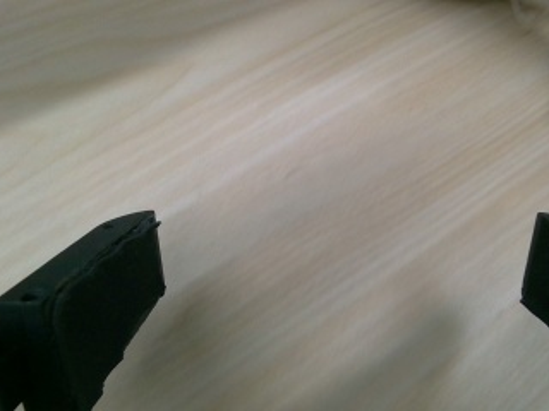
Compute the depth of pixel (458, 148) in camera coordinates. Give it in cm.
13.0 centimetres or so.
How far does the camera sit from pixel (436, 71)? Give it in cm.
Somewhere near 14.4 centimetres.
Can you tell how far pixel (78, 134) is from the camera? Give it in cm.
Estimated at 13.1 centimetres.
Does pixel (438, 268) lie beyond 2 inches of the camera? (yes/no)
yes
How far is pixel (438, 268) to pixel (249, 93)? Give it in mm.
I get 90 millimetres.
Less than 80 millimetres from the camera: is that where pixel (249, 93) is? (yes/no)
no
